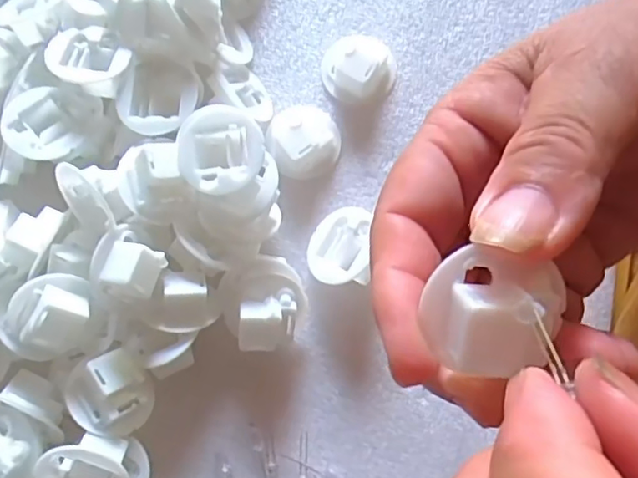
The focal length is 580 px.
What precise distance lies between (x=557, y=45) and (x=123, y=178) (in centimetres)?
15.4

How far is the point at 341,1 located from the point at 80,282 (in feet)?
0.567

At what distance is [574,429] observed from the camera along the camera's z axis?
89 mm

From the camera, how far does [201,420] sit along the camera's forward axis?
0.777ft

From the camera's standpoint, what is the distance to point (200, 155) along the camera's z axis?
221 millimetres

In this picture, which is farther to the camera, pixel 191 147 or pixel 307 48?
pixel 307 48

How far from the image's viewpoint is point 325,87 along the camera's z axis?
0.264 meters

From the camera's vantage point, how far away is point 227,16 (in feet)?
0.873

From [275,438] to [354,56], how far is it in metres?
0.163

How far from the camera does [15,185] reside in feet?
0.826

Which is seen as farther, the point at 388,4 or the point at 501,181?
the point at 388,4

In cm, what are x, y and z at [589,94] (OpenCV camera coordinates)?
(6.1, -3.3, 13.1)

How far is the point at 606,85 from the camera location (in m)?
0.131

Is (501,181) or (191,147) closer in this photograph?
(501,181)

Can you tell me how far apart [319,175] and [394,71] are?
60mm

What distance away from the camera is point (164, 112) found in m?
0.231

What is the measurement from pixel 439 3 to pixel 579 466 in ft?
0.792

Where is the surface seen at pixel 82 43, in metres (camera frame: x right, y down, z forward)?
(-0.099, -0.082, 0.242)

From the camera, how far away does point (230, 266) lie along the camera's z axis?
227mm

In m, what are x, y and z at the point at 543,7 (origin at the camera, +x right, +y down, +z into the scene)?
(0.106, -0.109, 0.274)

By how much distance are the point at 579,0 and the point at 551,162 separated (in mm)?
192

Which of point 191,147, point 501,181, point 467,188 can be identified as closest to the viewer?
point 501,181

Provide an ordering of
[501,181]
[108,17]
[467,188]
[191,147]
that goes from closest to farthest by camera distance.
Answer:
[501,181]
[467,188]
[191,147]
[108,17]
